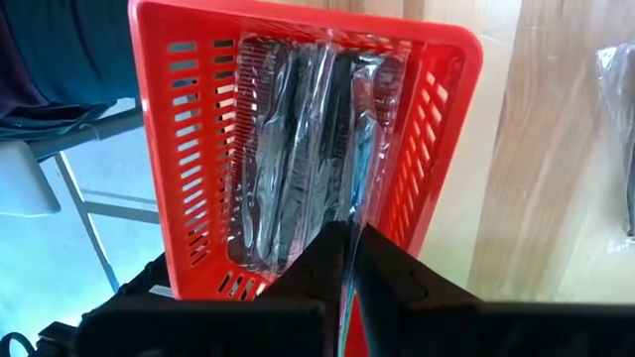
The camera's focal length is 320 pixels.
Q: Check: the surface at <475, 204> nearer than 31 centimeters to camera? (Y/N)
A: Y
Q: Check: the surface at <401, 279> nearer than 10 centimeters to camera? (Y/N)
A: Y
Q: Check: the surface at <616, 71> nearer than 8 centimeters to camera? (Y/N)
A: N
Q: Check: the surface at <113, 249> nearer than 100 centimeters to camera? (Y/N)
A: N
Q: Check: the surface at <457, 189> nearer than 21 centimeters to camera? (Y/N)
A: Y
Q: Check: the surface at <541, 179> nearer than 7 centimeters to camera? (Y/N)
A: N
